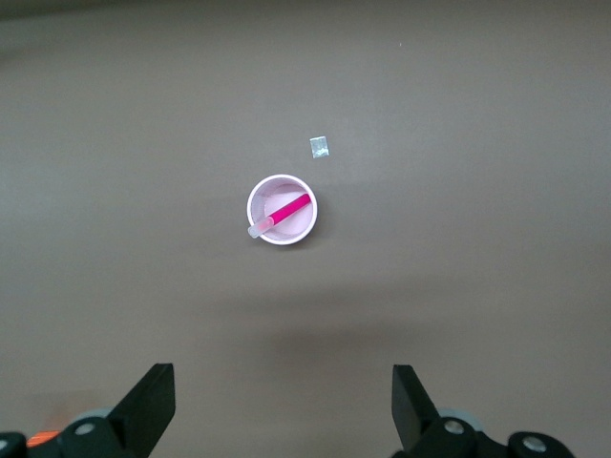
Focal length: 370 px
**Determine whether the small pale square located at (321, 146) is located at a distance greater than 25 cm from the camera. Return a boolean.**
True

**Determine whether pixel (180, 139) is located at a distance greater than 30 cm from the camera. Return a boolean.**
True

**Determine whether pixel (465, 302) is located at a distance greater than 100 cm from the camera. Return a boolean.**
False

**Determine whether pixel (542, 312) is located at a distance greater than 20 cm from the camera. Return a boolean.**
True

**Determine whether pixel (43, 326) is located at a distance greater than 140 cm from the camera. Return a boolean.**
False

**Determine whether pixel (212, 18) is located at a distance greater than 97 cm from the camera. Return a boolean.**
False

